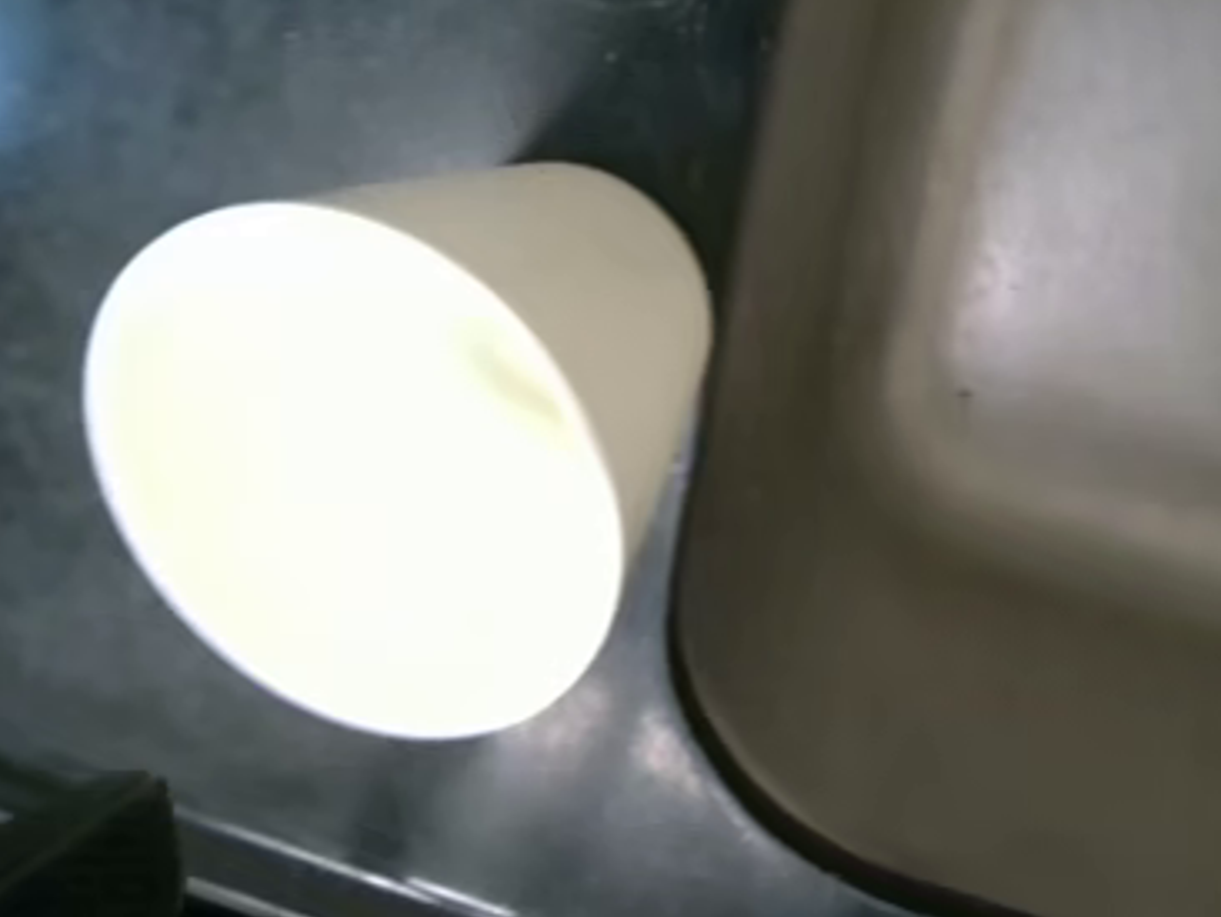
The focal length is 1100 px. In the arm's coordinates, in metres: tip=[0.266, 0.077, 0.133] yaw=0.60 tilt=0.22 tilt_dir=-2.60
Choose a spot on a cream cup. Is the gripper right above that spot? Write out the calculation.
Cream cup: at (391, 448)
Where the gripper would land: (915, 176)
Gap right in the picture ≈ -0.051 m
Gap up in the picture ≈ 0.014 m (as if seen from straight overhead; perspective puts the point's pixel below the landing spot)
Picture right, in the arm's axes = (cos(yaw), sin(yaw)) = (cos(0.60), sin(0.60)) = (0.825, 0.565)
Picture up, in the arm's axes = (-sin(yaw), cos(yaw)) = (-0.565, 0.825)
Move = gap right × picture right + gap up × picture up = -0.051 × (0.825, 0.565) + 0.014 × (-0.565, 0.825) = (-0.050, -0.017) m
New position = tip + move = (0.266, 0.077) + (-0.050, -0.017) = (0.216, 0.060) m
Distance to move = √((-0.050)² + (-0.017)²) = 0.053 m
Lined up (within 0.02 m)? 0.053 ≥ 0.02, so no
